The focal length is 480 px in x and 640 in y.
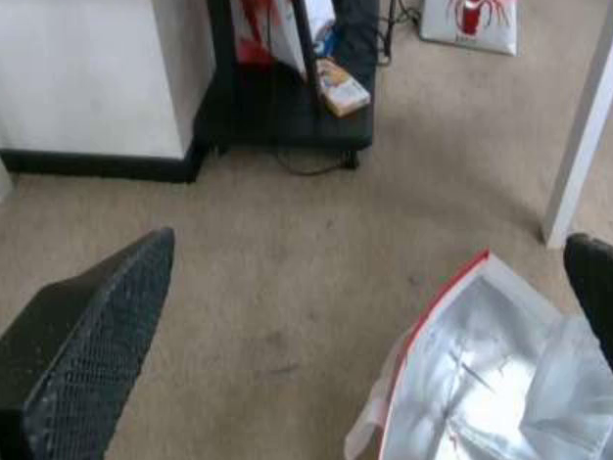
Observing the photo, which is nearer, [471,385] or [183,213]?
[471,385]

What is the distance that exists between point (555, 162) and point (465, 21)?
1.525 feet

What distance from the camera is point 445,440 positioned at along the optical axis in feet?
2.301

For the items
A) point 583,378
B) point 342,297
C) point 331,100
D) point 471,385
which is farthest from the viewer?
point 331,100

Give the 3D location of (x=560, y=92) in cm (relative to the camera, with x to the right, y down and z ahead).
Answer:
(71.2, -28.9, 129.0)

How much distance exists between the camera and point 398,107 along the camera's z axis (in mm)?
1269

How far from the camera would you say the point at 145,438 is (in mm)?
749

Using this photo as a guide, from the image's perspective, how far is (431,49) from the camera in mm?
1453

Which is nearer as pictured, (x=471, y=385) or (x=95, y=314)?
(x=95, y=314)

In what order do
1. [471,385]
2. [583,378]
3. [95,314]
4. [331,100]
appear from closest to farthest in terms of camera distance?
[95,314]
[583,378]
[471,385]
[331,100]

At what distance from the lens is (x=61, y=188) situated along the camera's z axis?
1.115 metres

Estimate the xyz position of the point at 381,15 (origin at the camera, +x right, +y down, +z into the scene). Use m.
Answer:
(0.247, -0.529, 1.541)

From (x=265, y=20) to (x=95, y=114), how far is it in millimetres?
410

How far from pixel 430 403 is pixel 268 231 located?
0.462 m

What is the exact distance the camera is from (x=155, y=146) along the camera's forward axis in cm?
107.4

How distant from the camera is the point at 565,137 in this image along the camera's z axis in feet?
3.812

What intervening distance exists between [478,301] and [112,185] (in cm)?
86.6

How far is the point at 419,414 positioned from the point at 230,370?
0.329 m

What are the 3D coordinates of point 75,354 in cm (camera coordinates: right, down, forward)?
(-3.5, 1.4, 7.5)

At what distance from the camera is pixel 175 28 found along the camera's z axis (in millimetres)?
1000

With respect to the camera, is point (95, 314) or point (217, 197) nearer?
point (95, 314)

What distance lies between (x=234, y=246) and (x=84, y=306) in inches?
35.79

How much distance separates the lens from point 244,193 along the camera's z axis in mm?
1081
